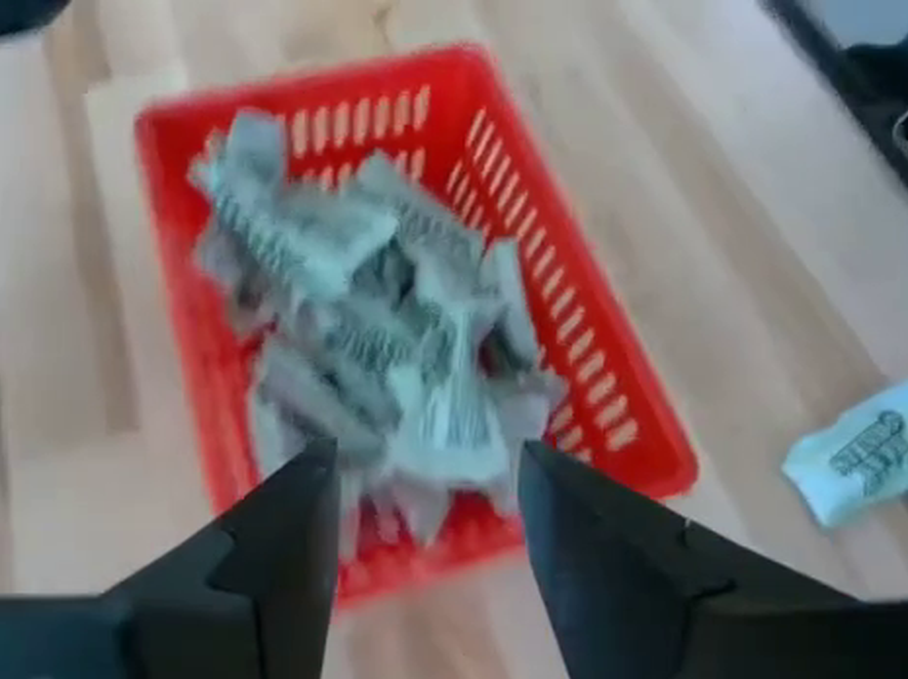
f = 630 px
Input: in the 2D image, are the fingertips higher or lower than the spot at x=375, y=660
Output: In the 2D image, the fingertips appear higher than the spot at x=375, y=660.
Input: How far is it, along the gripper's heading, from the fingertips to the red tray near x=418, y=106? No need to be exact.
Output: Still 5 inches.
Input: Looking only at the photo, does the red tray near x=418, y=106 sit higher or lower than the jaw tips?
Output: The red tray near x=418, y=106 is higher in the photo.
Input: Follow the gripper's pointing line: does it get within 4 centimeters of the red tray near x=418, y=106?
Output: No
